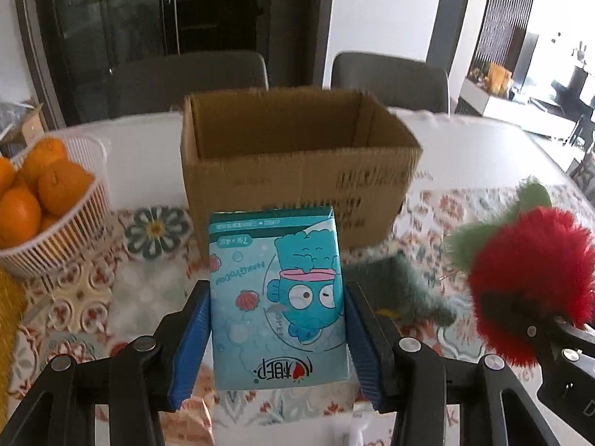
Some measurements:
**Question:** Which way, left or right, should the orange packet be dragged across the image to reach the open cardboard box @ (295, 169)?
**Answer:** Right

**Question:** To get to the orange packet, must the blue tissue pack move right or left in the picture?
**Answer:** Left

**Question:** Say whether the open cardboard box @ (295, 169) appears up or down from the blue tissue pack in the image.
**Answer:** Up

**Question:** Is the width of the blue tissue pack small enough for fingers that open to 2 cm? Reply YES or NO.
**Answer:** NO

**Question:** From the camera's point of view, does the blue tissue pack need to move closer or farther to get to the orange packet?
**Answer:** Farther

**Question:** quick depth q: does the open cardboard box @ (295, 169) need to go farther from the cam or closer to the cam to get to the blue tissue pack?
**Answer:** Closer

